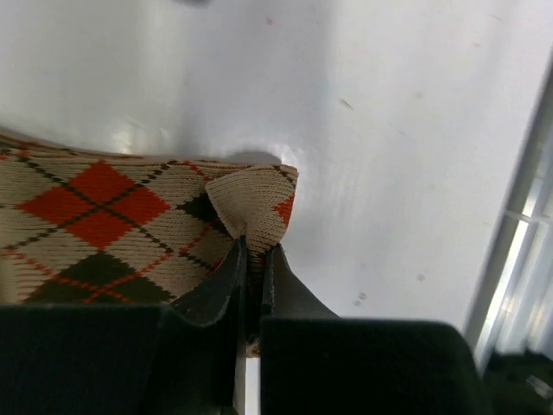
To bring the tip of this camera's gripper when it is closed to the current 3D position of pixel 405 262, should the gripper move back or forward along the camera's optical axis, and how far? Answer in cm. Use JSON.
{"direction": "forward", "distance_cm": 4.7}

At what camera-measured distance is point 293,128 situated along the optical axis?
0.157 m

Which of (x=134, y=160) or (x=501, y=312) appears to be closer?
(x=134, y=160)

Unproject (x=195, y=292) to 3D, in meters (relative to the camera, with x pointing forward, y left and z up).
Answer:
(0.089, 0.021, -0.022)

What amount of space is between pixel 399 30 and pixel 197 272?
147 mm

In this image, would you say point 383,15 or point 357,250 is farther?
point 357,250

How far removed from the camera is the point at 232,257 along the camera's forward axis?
118 millimetres

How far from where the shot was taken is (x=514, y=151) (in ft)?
0.635

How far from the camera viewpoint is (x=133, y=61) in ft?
0.438

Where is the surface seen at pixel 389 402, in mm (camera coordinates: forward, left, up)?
(29, -10, -17)

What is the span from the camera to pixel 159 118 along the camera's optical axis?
142mm

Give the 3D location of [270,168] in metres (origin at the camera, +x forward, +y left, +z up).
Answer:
(0.142, 0.002, 0.017)

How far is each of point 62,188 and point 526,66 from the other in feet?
0.771

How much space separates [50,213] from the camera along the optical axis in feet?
0.441

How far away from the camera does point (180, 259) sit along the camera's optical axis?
0.152 metres

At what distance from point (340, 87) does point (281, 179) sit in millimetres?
55

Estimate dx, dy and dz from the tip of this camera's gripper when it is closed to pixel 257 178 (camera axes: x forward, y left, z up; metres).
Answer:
(-0.010, 0.002, 0.030)

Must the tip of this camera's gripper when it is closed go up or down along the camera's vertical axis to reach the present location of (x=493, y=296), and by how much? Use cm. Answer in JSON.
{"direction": "down", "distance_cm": 3.9}

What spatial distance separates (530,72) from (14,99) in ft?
0.806

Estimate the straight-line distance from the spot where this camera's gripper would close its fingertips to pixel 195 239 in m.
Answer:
0.030

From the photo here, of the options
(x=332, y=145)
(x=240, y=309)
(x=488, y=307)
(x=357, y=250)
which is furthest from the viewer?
(x=488, y=307)

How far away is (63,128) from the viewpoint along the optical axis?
0.439 ft

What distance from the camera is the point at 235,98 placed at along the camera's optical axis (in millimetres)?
147

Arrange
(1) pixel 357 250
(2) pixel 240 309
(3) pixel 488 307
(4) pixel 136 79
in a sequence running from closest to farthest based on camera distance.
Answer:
(2) pixel 240 309 < (4) pixel 136 79 < (1) pixel 357 250 < (3) pixel 488 307

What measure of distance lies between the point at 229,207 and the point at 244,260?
0.033m

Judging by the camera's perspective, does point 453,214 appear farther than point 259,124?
Yes

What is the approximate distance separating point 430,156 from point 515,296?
12.5 centimetres
